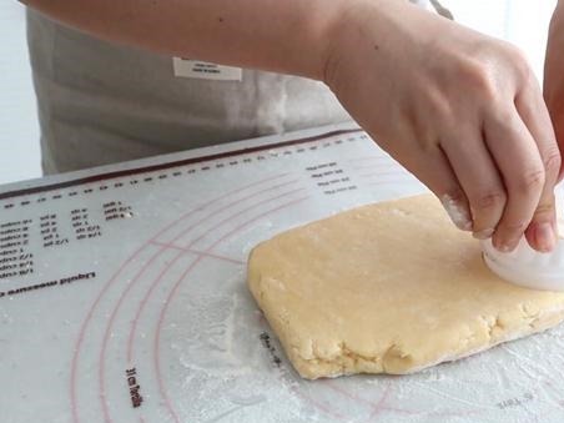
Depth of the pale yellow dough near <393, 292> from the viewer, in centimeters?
58.3cm
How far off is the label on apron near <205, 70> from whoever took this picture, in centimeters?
72.4cm
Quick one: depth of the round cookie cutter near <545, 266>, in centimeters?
59.2cm
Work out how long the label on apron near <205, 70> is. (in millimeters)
45mm
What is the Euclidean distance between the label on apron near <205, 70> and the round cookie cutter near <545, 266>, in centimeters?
27.6cm
